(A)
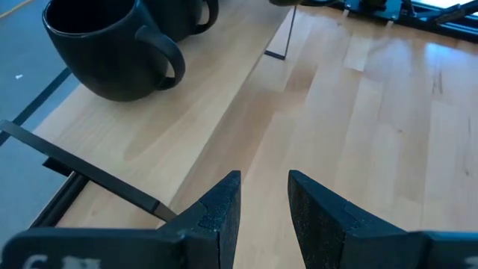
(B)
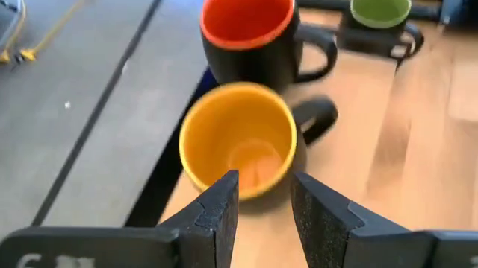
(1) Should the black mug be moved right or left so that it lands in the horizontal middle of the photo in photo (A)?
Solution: right
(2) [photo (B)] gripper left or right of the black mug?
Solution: left
